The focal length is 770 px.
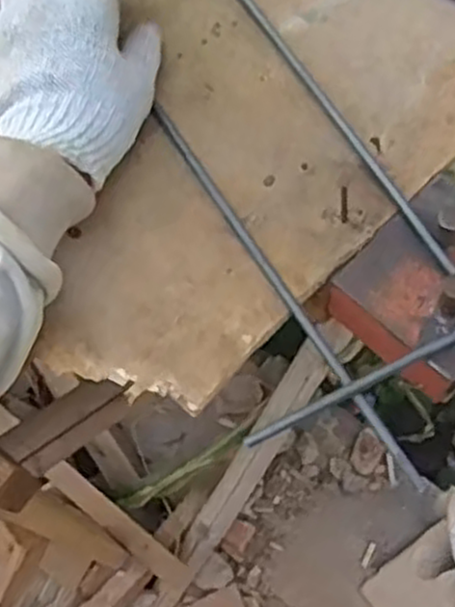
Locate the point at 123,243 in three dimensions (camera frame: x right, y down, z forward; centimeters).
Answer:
(-6.2, -3.6, 47.6)

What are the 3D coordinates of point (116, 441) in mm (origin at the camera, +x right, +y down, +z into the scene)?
(-197, 246, 1377)

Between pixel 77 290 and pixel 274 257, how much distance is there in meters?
0.118

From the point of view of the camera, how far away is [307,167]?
0.482 metres

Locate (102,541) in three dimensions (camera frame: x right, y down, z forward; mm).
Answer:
(-211, 404, 1308)

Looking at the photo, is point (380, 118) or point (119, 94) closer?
point (119, 94)

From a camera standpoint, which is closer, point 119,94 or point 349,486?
point 119,94

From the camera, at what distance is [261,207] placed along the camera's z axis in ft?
1.555

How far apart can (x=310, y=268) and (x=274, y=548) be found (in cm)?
100.9

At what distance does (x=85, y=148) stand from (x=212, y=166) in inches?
3.38

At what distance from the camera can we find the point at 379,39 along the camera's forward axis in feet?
1.675

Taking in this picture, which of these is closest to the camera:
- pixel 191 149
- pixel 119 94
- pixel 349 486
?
pixel 119 94

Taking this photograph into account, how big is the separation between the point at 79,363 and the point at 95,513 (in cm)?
91.4

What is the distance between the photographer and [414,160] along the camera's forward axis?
0.477m

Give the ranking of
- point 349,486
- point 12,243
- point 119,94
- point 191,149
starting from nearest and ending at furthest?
point 12,243, point 119,94, point 191,149, point 349,486

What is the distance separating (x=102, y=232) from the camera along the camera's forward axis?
48.0 cm

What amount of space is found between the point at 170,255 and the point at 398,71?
191 mm

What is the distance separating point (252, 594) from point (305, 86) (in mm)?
1052

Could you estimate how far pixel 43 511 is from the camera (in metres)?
1.313

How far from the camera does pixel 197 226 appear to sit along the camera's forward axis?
475 mm

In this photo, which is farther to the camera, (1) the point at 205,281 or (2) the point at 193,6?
(2) the point at 193,6

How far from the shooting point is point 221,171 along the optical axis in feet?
1.590

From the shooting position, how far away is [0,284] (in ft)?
1.301
